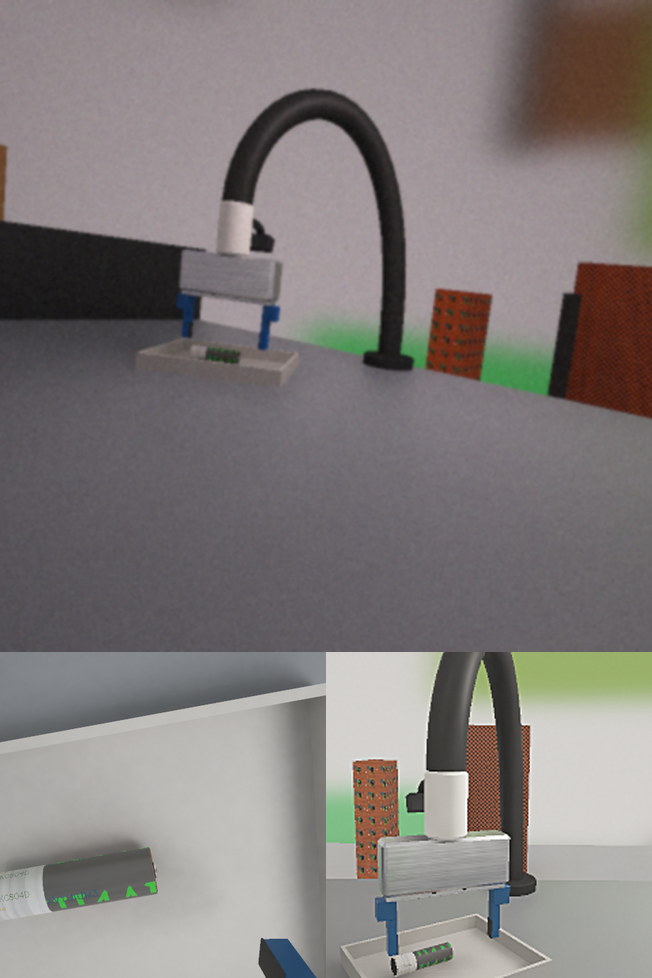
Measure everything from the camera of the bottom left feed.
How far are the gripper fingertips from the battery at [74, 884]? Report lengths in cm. It measures 3.4cm.
